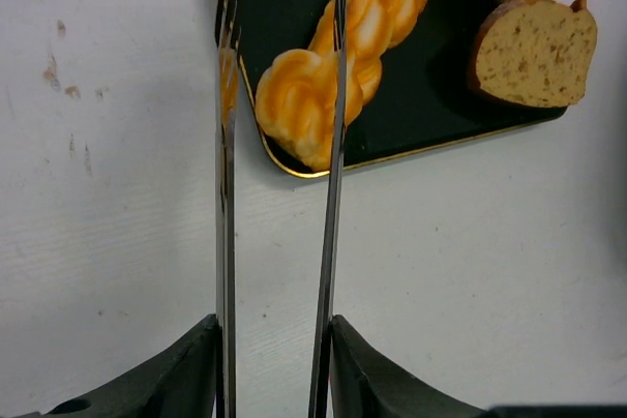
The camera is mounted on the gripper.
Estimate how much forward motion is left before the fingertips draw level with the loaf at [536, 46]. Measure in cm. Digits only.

26.1

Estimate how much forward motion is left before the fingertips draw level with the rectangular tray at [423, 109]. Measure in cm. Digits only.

22.5

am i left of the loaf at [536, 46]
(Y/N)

Y

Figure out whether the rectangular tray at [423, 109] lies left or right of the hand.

right

